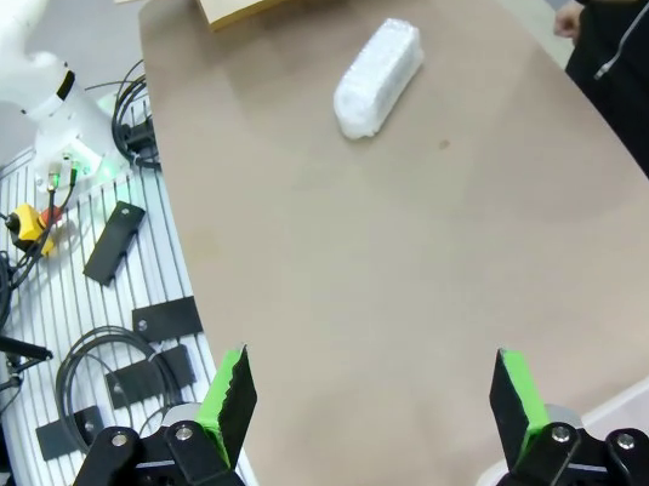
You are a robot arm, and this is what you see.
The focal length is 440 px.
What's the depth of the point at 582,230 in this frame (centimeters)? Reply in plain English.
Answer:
The distance from the camera to the point at 582,230 is 46.5 centimeters.
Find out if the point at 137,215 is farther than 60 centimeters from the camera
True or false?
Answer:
true
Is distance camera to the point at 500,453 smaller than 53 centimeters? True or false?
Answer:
true
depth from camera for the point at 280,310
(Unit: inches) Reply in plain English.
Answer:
The range from the camera to the point at 280,310 is 19.1 inches.
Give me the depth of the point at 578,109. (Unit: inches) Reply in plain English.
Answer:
The camera sees the point at 578,109 at a depth of 20.8 inches.
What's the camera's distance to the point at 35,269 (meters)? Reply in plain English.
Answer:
The depth of the point at 35,269 is 0.725 meters.
